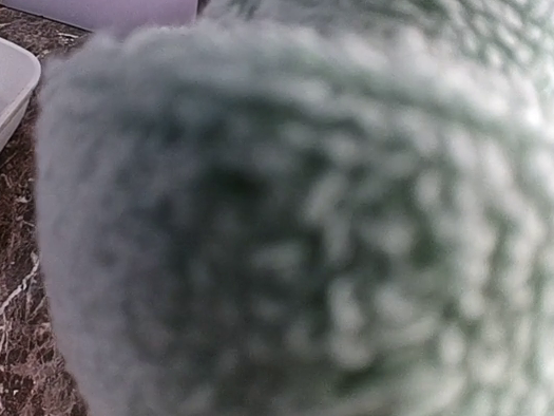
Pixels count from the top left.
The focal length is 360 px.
Q1. If I'm looking through this camera, how far away is the point at (x=58, y=1)? In cm, please. Roughly is fine. Tell me briefly.
A1. 57cm from the camera.

Q2. I want to know how far the point at (x=63, y=1) is from the point at (x=6, y=222). In cm, please. Roughly is fine. Tell me briefly.
A2. Close to 54cm.

Q3. What is the Euclidean distance between the point at (x=31, y=162) and the point at (x=14, y=107)? In cm, please. Roughly is fine. Answer in a sentence.
A3. That's roughly 8cm.

Q4. between the point at (x=14, y=107) and the point at (x=50, y=397) which is further from camera
Answer in a sentence.
A4. The point at (x=14, y=107) is the farther one.

Q5. What's the z-distance of the point at (x=63, y=1) from the camera? In cm, please. Roughly is fine. Answer in a sentence.
A5. It's roughly 58cm from the lens.

Q6. Depth to the point at (x=31, y=162), please. In cm, please. Roughly is fine. Answer in a sentence.
A6. The camera is 37cm from the point at (x=31, y=162).

Q7. What's the distance from my viewpoint to the point at (x=6, y=222)? In cm, please. Roughly is fine. Tell me briefly.
A7. Roughly 32cm.

